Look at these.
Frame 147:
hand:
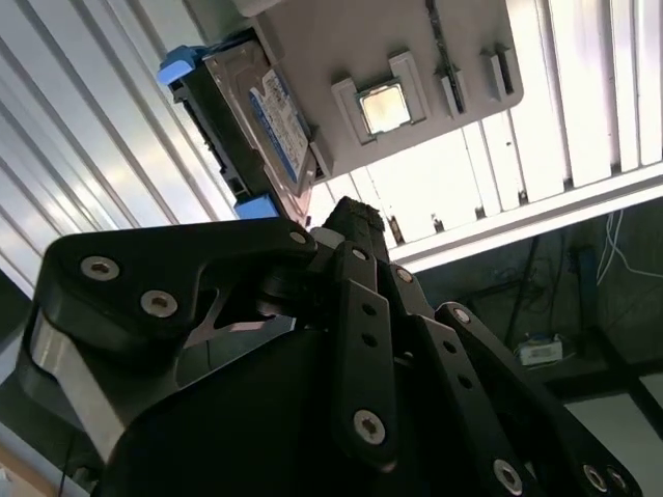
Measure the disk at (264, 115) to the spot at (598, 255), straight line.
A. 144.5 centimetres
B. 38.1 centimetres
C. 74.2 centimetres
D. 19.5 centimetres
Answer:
A
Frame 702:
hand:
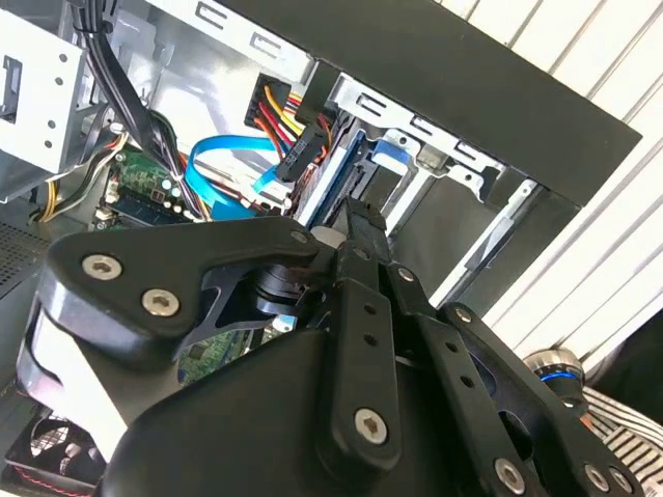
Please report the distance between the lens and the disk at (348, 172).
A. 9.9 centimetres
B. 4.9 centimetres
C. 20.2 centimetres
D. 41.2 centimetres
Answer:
C
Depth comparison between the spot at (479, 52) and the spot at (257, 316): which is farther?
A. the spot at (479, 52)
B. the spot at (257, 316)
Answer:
A
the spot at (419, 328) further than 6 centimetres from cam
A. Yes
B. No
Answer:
A
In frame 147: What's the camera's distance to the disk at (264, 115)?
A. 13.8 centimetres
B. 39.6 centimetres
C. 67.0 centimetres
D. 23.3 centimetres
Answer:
D
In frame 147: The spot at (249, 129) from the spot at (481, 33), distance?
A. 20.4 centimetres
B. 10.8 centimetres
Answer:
A
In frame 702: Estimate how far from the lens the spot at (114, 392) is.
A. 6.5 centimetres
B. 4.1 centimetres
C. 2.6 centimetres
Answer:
A
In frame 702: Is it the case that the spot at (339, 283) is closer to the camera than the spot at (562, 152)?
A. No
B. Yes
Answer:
B
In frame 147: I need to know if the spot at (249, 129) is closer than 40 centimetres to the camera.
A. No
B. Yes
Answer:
B
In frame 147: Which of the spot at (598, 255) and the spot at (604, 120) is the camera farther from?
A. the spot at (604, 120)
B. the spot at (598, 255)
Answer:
B
